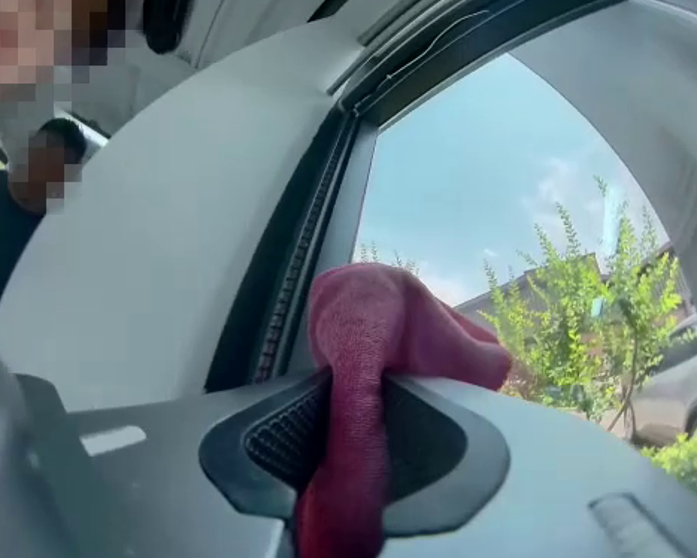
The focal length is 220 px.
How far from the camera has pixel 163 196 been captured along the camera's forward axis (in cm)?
21.3

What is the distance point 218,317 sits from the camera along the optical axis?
0.787 ft

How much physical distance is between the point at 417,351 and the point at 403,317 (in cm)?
1.9

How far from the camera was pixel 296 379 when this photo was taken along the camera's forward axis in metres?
0.093

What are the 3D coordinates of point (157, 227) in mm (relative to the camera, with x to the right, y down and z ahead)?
(-212, -53, 207)

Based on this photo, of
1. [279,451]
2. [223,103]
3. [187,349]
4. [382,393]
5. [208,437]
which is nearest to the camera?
[208,437]

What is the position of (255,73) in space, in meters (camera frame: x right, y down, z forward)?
(-0.191, -0.398, 0.330)

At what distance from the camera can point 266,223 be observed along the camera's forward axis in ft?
0.998

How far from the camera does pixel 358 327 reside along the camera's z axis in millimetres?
105

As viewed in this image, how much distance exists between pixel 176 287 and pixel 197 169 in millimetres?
154

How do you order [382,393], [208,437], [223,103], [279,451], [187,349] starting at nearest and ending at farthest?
[208,437]
[279,451]
[382,393]
[187,349]
[223,103]

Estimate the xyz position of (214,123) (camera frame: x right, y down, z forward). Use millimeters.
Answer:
(-205, -227, 267)

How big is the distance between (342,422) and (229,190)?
30.2 cm

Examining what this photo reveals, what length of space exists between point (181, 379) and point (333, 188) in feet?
1.065

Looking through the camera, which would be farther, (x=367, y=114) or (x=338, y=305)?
(x=367, y=114)

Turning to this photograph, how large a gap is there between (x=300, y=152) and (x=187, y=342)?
0.349 meters

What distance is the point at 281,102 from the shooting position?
364 millimetres

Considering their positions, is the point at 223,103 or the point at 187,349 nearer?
the point at 187,349

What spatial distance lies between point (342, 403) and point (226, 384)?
191 millimetres

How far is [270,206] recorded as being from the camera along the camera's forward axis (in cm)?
31.4

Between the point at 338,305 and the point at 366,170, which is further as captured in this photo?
the point at 366,170

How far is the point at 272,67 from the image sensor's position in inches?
14.18

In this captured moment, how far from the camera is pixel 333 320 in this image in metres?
0.111
